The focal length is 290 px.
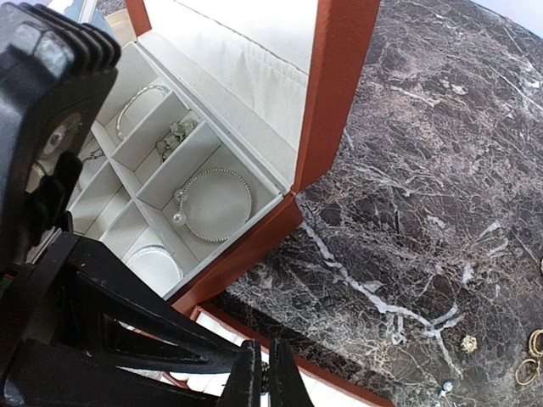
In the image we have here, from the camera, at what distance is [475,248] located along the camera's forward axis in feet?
0.577

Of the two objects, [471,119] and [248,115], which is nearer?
[248,115]

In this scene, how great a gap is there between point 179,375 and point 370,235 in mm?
170

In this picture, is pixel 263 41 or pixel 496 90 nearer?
pixel 263 41

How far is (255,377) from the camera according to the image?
71mm

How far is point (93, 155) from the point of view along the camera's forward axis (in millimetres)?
275

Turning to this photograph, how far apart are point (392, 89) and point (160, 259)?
0.245 m

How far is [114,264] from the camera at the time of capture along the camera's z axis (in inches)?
3.87

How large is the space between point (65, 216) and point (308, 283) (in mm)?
158

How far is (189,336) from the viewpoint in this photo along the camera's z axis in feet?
0.315

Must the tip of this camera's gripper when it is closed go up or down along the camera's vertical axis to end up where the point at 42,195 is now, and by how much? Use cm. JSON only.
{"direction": "up", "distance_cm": 5.4}

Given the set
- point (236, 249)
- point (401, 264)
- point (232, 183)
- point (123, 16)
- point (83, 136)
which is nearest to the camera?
point (83, 136)

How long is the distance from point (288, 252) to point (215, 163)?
0.092 metres

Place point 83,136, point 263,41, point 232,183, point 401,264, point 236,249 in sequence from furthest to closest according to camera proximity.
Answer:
point 232,183 > point 401,264 > point 236,249 > point 263,41 > point 83,136

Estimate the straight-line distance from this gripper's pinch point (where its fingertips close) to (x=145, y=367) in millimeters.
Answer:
60

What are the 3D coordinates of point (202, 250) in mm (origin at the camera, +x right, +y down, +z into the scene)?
(-47, 35, 217)

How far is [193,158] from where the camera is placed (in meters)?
0.222

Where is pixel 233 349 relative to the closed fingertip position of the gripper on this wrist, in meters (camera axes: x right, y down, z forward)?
(-0.012, 0.003, 0.007)

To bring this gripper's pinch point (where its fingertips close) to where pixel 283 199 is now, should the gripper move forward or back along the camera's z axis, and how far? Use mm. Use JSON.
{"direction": "forward", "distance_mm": 65}

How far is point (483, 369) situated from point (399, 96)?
0.233 metres

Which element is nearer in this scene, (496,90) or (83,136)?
(83,136)

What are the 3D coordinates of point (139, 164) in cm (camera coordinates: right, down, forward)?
(-11.4, -3.6, 25.0)

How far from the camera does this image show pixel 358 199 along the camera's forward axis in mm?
207

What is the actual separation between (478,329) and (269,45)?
23.0 cm

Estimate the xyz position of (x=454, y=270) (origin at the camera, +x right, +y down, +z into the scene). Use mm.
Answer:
(138, 48, 176)

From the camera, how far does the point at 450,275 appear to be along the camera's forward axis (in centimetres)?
17.6

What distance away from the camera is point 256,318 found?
0.199 meters
